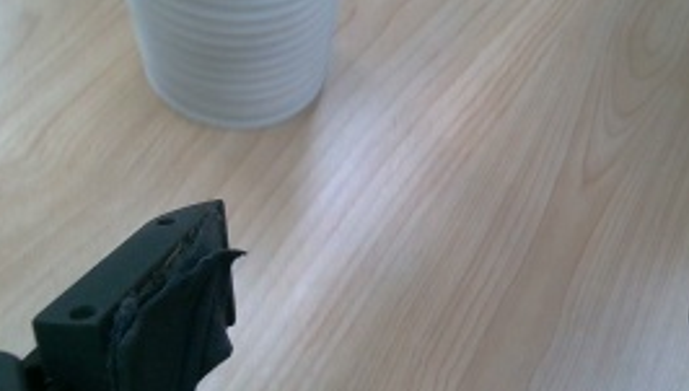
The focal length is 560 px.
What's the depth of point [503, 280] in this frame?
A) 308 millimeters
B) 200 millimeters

B

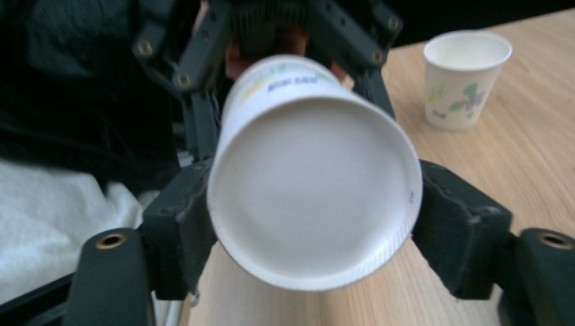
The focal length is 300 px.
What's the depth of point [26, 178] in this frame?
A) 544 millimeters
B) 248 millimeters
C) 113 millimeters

B

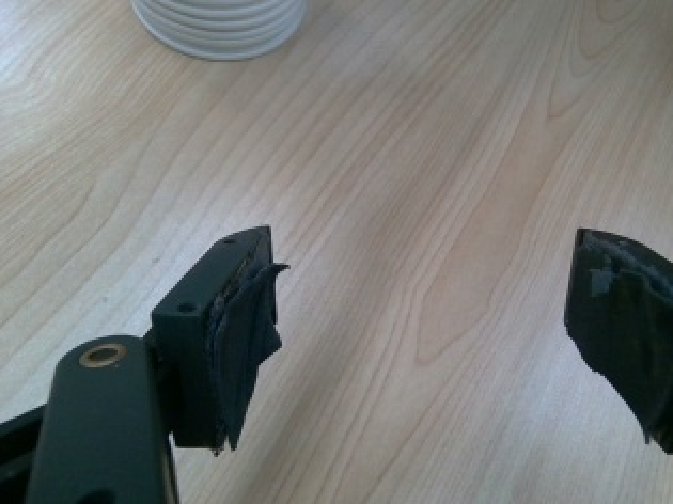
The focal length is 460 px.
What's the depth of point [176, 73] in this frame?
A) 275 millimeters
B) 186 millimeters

B

